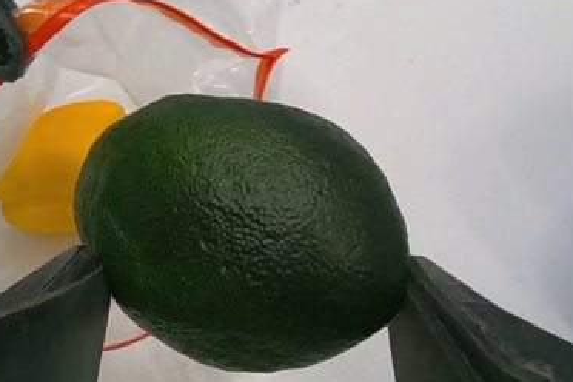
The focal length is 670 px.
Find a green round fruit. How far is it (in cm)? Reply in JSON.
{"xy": [237, 214], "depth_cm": 11.9}
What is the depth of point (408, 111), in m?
0.48
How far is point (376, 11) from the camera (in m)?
0.53
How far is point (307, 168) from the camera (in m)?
0.12
